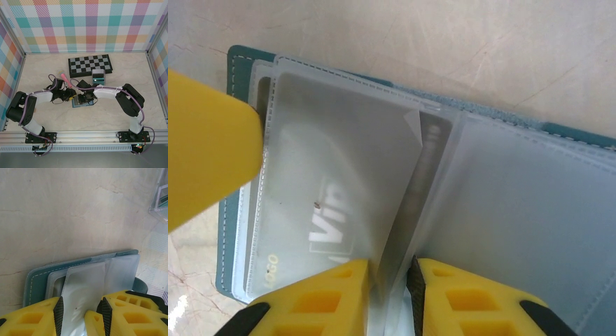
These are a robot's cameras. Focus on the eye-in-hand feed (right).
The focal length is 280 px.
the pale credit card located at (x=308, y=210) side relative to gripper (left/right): left
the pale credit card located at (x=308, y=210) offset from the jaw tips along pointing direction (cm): 0.8
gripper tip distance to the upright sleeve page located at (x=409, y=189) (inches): 1.3
